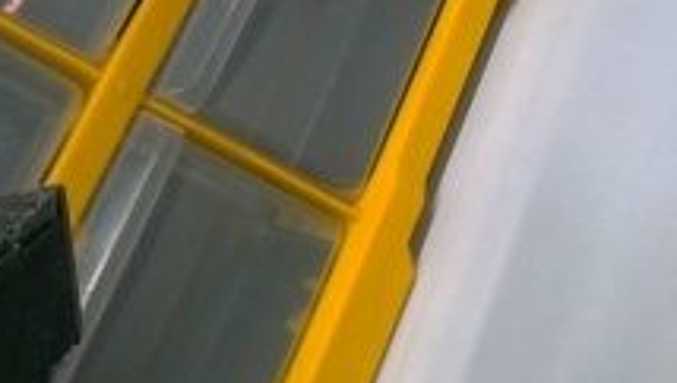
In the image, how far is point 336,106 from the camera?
237mm

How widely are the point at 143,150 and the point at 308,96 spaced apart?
0.200ft

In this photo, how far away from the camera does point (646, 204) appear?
0.177 meters

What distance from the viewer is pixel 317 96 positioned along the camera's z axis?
23.3 cm

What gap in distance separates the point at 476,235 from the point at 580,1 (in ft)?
0.296

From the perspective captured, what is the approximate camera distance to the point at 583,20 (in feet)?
0.754

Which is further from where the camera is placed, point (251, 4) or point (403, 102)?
point (403, 102)

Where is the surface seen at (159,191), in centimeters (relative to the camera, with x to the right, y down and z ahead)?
(-5.0, 0.0, 19.3)

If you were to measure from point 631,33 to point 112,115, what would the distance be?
0.517 feet

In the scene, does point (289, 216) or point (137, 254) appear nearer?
point (137, 254)

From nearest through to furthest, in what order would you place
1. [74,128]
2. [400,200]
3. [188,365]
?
[74,128] → [188,365] → [400,200]

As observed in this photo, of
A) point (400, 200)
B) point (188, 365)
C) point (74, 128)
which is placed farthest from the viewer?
point (400, 200)

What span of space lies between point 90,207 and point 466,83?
0.149 m

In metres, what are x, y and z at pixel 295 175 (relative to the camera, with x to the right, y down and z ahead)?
(-0.014, -0.005, 0.227)

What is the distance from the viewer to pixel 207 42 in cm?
20.3

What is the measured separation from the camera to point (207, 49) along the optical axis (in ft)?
0.665

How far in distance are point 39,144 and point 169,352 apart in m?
0.073

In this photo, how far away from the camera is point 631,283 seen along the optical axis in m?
0.172

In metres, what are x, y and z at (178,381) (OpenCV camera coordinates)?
(-0.049, 0.058, 0.214)

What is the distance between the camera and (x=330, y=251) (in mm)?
239

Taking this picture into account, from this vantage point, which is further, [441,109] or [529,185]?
[441,109]

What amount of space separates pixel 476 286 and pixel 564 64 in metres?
0.080

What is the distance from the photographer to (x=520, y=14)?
0.855 feet
